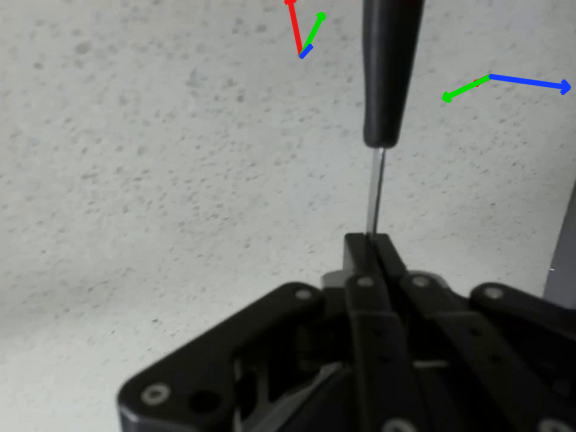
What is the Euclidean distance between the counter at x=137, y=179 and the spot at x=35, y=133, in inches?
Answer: 1.8
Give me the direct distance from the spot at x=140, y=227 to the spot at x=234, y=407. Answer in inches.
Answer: 5.9
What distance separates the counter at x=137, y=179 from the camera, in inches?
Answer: 7.9
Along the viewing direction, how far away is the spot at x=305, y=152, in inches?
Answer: 8.7
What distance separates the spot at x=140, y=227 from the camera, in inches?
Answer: 8.6
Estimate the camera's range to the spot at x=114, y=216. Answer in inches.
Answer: 8.2
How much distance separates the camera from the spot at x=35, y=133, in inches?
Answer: 6.7
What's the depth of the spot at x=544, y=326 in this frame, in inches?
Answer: 4.2
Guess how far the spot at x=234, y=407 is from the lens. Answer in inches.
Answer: 3.5
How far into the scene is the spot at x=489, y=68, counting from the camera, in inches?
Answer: 8.8
